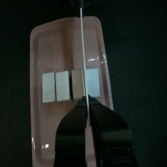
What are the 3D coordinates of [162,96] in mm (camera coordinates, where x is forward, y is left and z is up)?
(215, -152, -20)

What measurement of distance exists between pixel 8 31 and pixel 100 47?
0.737 ft

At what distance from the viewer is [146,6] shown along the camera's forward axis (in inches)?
10.11

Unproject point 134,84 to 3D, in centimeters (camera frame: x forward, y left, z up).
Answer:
(22.0, -10.1, -0.2)

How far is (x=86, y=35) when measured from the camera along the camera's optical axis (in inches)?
9.66

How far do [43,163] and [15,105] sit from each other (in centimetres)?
10.7

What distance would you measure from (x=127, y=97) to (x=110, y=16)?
0.467 feet

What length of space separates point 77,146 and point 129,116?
166 mm

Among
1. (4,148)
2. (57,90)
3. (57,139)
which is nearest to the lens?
(57,139)

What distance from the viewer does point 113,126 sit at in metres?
0.080

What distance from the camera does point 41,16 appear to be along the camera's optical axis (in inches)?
10.68

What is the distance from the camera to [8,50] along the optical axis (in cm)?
25.8

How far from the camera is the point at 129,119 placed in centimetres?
20.8

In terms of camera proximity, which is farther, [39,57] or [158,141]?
[39,57]

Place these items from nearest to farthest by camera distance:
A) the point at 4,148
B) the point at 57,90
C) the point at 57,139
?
the point at 57,139
the point at 57,90
the point at 4,148

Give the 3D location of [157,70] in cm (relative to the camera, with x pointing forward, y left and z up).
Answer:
(22.5, -14.9, 1.9)

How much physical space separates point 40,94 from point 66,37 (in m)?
0.107

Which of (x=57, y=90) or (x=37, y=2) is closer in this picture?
(x=57, y=90)

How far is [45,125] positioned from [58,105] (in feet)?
0.124

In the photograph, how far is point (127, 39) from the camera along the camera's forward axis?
241 mm

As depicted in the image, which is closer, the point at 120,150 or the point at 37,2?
the point at 120,150

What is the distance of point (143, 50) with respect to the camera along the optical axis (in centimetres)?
23.5

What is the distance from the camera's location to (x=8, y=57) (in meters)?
0.254
